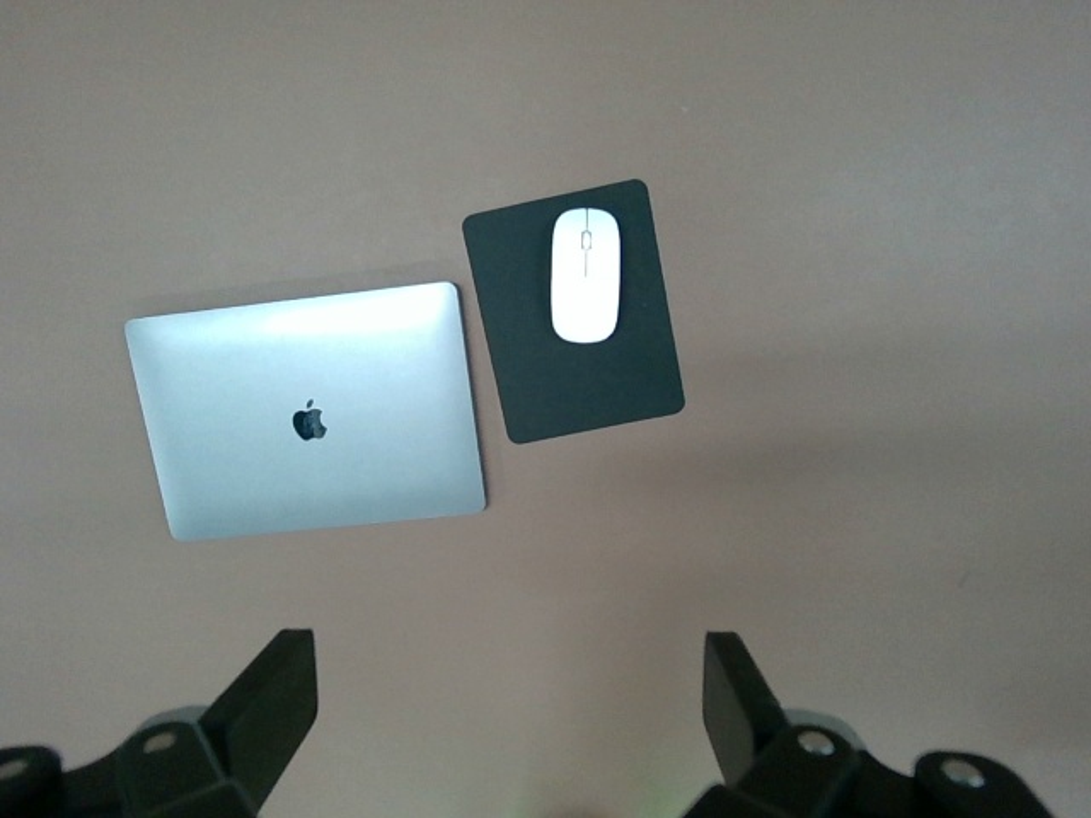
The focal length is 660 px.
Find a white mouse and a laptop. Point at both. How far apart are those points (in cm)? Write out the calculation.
White mouse: pixel (585, 285), depth: about 56.0 cm
Laptop: pixel (309, 413), depth: about 60.4 cm
Gap in the image plane: about 27.3 cm
Depth gap = 60.4 - 56.0 = 4.4 cm
Total distance = sqrt(gap in the image plane^2 + depth gap^2) = sqrt(27.3^2 + 4.4^2) = 27.7 cm
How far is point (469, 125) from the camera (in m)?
0.565
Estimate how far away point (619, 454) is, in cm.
61.6
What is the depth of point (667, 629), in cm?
64.7
